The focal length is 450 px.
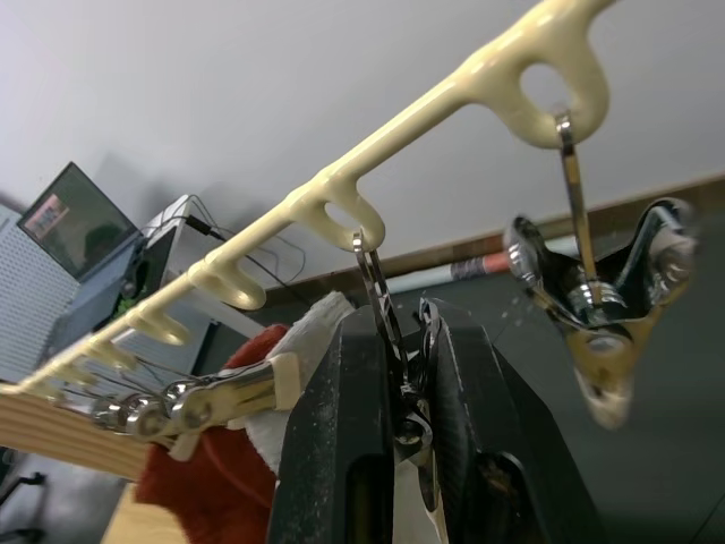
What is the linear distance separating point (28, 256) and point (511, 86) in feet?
5.564

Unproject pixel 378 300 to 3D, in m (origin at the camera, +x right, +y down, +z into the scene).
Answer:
(0.003, 0.007, 0.092)

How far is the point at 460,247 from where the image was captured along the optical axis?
1144mm

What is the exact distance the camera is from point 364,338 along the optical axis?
8.0cm

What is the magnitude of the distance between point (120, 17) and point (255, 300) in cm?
91.8

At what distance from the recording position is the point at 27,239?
139.7 cm

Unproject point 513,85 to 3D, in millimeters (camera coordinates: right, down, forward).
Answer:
(28, -34, 82)

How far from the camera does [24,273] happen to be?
1.367 meters

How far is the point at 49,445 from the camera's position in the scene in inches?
16.25

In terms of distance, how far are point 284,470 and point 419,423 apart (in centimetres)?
3.0

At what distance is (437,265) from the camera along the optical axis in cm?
123.6

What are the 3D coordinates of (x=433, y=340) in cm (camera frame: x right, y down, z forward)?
(1.3, 1.4, 8.5)

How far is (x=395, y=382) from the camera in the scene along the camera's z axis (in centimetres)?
8.7

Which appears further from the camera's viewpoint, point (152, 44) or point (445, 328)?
point (152, 44)

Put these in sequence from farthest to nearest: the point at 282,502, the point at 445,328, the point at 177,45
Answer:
the point at 177,45 → the point at 445,328 → the point at 282,502

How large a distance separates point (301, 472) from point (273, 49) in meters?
0.862

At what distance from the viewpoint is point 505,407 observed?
0.216 feet

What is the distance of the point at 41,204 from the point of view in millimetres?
1126

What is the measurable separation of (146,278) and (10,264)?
71.2 centimetres

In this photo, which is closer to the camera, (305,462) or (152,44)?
(305,462)

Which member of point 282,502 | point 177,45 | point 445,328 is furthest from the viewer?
point 177,45

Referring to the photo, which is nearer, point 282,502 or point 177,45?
point 282,502

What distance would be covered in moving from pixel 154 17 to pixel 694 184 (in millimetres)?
1065
